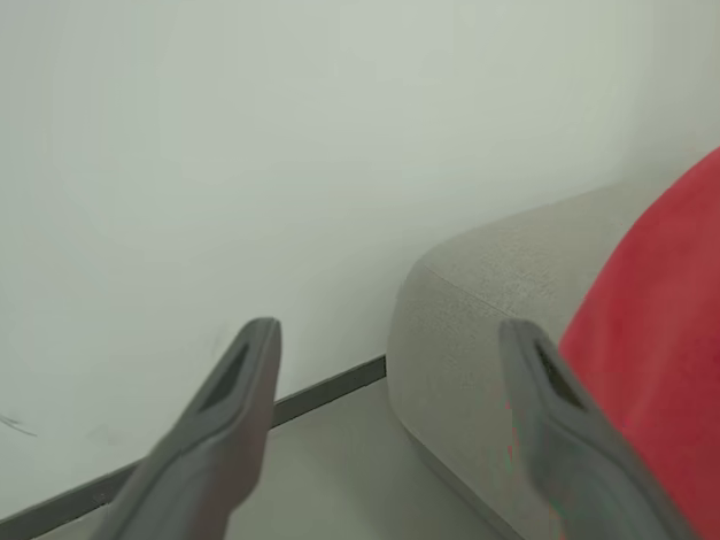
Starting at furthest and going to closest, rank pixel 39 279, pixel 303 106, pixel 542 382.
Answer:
pixel 303 106, pixel 39 279, pixel 542 382

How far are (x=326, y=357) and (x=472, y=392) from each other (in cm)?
40.3

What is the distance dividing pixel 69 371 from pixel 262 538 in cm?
34.0

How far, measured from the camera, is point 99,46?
0.643 meters

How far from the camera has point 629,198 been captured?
746 millimetres

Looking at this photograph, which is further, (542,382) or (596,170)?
(596,170)

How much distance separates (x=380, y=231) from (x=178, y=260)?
32.4 cm

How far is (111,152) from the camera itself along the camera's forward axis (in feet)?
2.248

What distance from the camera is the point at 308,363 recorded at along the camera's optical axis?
94.7 centimetres

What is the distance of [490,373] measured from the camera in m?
0.574

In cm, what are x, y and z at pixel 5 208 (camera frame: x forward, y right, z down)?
(64.7, -39.5, -6.8)

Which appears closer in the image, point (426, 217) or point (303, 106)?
point (303, 106)

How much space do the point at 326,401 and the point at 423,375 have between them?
355 millimetres

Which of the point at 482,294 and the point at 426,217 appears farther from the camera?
the point at 426,217

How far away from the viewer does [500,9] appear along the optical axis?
89.5 centimetres

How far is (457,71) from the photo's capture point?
2.941ft

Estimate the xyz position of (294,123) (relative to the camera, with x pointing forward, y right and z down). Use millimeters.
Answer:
(788, -88, -201)

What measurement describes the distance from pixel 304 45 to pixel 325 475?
2.051 feet

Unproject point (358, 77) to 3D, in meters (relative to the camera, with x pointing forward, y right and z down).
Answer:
(0.813, 0.000, -0.275)

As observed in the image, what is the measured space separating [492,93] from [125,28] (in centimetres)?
57.1

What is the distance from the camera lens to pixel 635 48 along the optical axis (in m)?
1.097

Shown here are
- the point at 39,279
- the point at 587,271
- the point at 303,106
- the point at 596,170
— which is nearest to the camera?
the point at 587,271

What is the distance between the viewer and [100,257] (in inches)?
28.25
